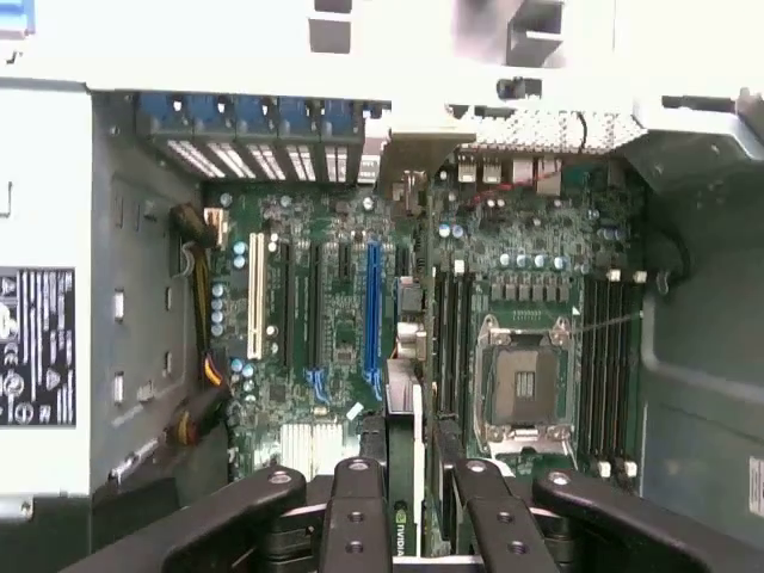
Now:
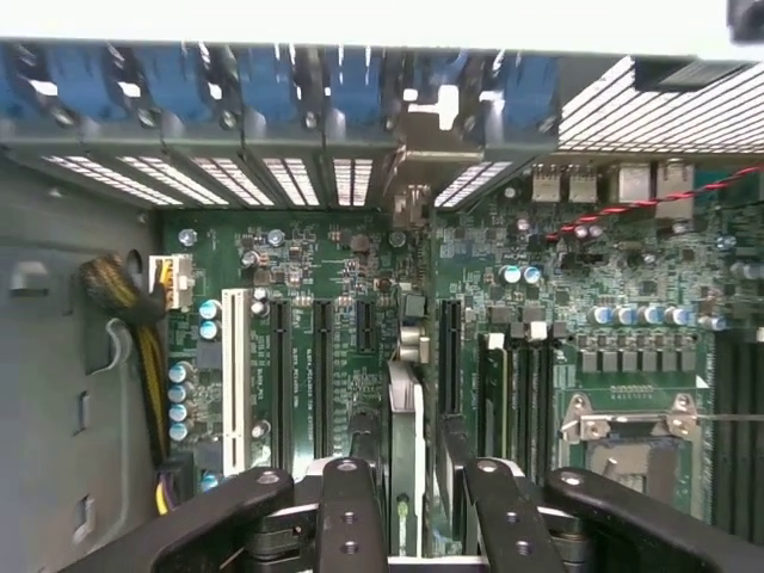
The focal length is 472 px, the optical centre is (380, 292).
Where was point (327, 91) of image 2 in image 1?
[322, 112]
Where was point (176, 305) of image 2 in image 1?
[220, 242]
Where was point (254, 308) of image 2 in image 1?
[270, 248]
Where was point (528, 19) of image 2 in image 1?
[409, 88]
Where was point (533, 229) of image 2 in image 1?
[460, 201]
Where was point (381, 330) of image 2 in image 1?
[355, 266]
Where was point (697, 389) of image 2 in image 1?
[573, 315]
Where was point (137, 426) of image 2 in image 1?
[191, 322]
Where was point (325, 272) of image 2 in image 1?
[318, 226]
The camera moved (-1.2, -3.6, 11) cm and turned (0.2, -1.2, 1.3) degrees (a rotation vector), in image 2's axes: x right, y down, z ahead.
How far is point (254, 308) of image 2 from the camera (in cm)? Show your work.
Same point in image 1: (270, 248)
Lens distortion: small
Corrected for the turn = (270, 248) rotated by (-0.2, 1.2, -1.3) degrees = (279, 252)
Parallax in y = 252 - 308 = -56 px
Pixels from centre = 252 - 292 = -40 px
Depth = (focal length * move down - pixels from centre * move ahead) / parallax = (472 * (-3.6) - (-40) * 11) / (-56) = (-1699.2 - (-440)) / (-56) = -1259.2 / (-56) = 22.5 cm
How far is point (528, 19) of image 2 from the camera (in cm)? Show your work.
Same point in image 1: (409, 88)
Lens distortion: small
Corrected for the turn = (409, 88) rotated by (-0.2, 1.2, -1.3) degrees = (414, 89)
Parallax in x = 414 - 528 = -114 px
Pixels from centre = 414 - 380 = 34 px
Depth = (focal length * move right - pixels from centre * move ahead) / parallax = (472 * (-1.2) - 34 * 11) / (-114) = (-566.4 - 374) / (-114) = -940.4 / (-114) = 8.2 cm
